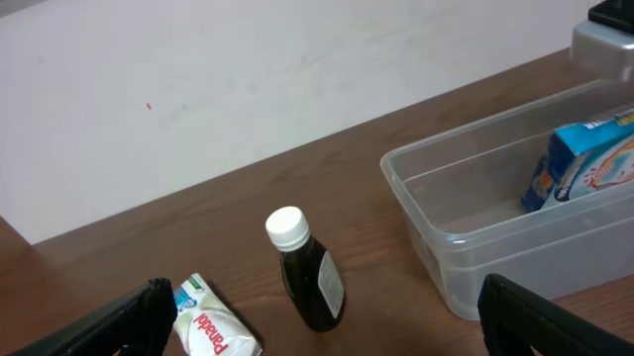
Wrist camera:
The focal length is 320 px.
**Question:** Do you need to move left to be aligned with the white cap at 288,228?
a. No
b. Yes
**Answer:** b. Yes

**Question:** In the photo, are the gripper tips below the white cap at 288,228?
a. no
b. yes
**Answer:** b. yes

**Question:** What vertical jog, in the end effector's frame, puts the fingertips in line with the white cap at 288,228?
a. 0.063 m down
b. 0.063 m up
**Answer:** a. 0.063 m down

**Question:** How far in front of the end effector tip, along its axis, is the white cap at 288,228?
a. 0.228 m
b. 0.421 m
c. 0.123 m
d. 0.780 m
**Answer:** c. 0.123 m

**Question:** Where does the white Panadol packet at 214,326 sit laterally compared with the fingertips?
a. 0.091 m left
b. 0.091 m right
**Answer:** a. 0.091 m left

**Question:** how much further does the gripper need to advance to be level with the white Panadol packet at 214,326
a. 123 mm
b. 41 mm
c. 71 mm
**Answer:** a. 123 mm

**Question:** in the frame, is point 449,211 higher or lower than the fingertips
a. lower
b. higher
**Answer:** b. higher

